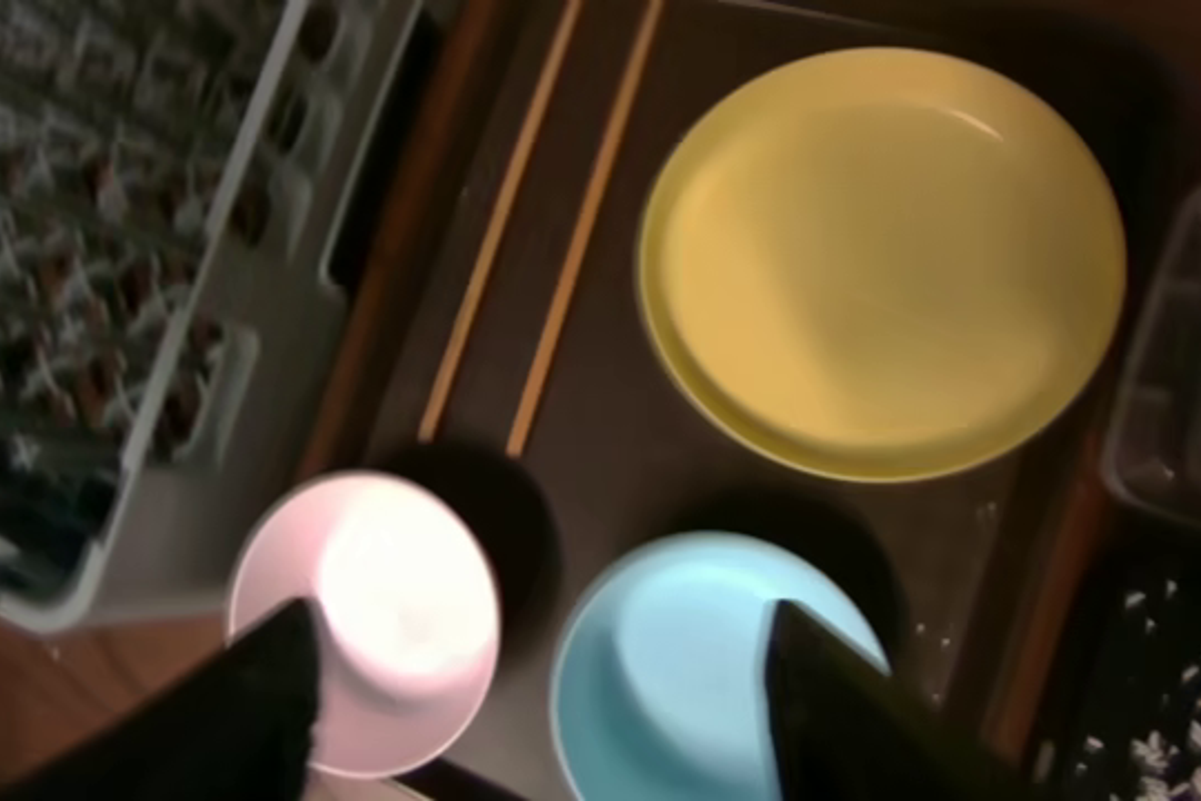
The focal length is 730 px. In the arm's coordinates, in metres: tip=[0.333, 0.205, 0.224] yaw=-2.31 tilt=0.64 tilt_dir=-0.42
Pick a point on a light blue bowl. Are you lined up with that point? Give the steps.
Light blue bowl: pixel (657, 677)
Spot straight below the gripper: (650, 572)
Error right in the image ≈ 0.001 m
Error up in the image ≈ -0.045 m
Image right, in the arm's axes = (cos(yaw), sin(yaw)) = (cos(-2.31), sin(-2.31)) = (-0.674, -0.739)
Image up, in the arm's axes = (-sin(yaw), cos(yaw)) = (0.739, -0.674)
Move = error right × image right + error up × image up = 0.001 × (-0.674, -0.739) + (-0.045) × (0.739, -0.674) = (-0.034, 0.030) m
New position = tip + move = (0.333, 0.205) + (-0.034, 0.030) = (0.299, 0.235) m
Length of the move = √((-0.034)² + 0.030²) = 0.045 m
Lined up (within 0.02 m)? 0.045 ≥ 0.02, so no
